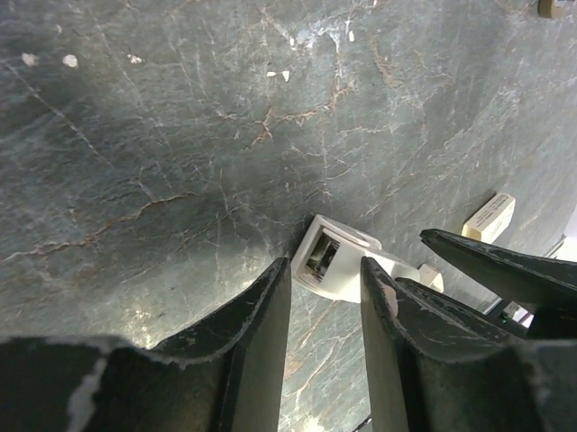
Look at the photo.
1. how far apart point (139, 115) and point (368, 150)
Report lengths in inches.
about 4.0in
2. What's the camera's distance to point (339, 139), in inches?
about 6.2in
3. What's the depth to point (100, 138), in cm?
about 10.0cm
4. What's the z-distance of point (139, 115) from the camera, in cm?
about 10.4cm
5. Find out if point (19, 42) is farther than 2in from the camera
yep
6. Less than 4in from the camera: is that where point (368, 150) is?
nope
